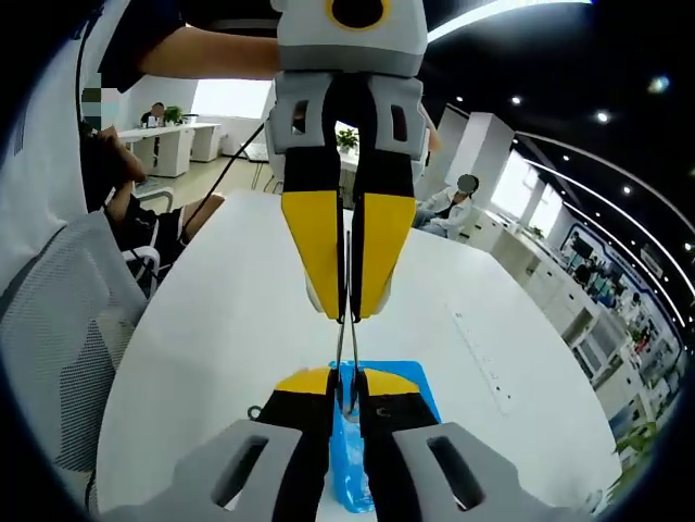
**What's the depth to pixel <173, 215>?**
64.1 centimeters

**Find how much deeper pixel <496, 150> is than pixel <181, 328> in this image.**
309.7 centimeters

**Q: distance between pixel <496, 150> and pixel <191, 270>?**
484.3 centimeters

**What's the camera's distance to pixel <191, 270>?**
32.8 centimeters

